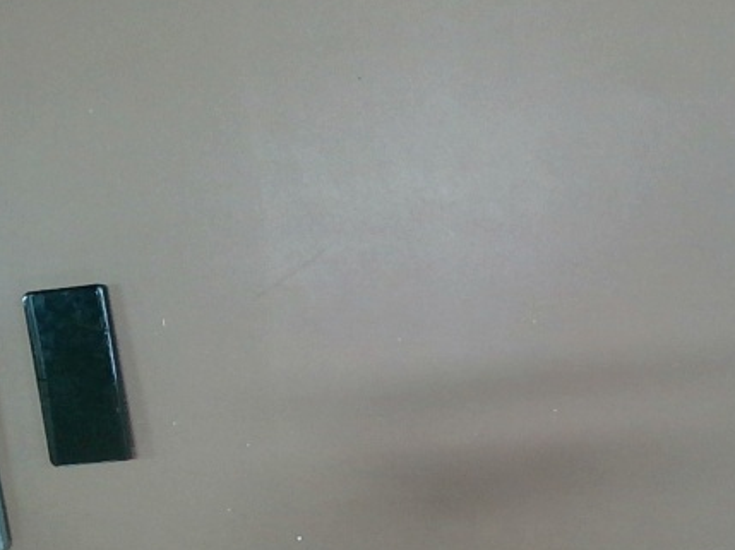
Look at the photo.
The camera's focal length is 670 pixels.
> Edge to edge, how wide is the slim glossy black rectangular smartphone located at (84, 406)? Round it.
3 inches
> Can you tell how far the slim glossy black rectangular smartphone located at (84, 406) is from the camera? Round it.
23 inches
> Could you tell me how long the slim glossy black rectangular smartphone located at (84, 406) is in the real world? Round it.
6 inches
